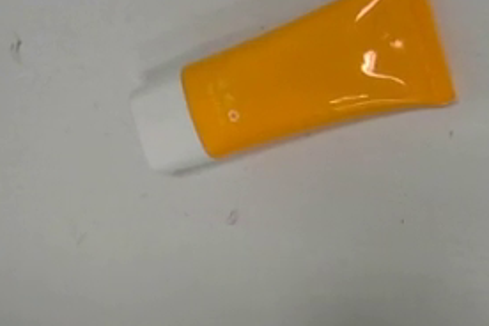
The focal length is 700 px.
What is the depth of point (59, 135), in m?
0.304
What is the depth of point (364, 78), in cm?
22.7
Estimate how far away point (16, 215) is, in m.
0.334
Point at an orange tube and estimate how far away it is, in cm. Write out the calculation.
Pixel: (303, 68)
Edge pixels: (136, 117), (438, 27)
Size in pixels = sqrt((438 - 136)^2 + (117 - 27)^2) = 315 px
Real size ≈ 11.3 cm
Depth = focal length * real size / size in pixels = 700 * 11.3 / 315 = 25.1 cm
